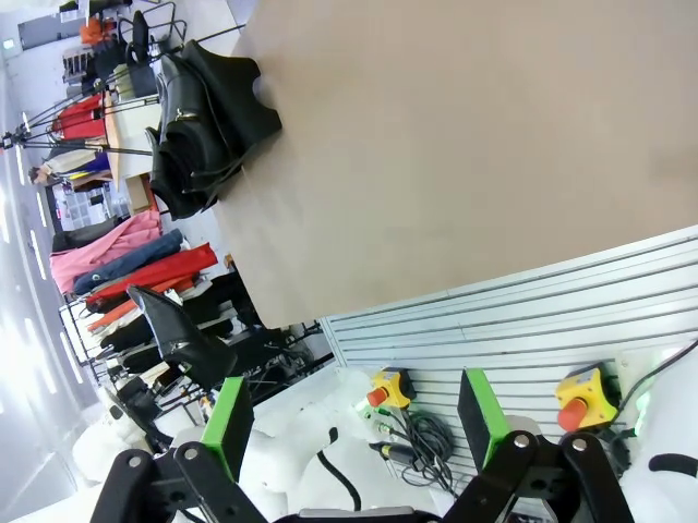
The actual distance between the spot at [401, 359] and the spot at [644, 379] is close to 552mm.
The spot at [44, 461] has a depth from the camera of 2715mm.
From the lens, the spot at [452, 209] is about 468mm away.
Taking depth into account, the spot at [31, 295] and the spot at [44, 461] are 2259mm apart.
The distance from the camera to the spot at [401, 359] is 896mm.
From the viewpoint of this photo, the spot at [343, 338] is 1072mm away.
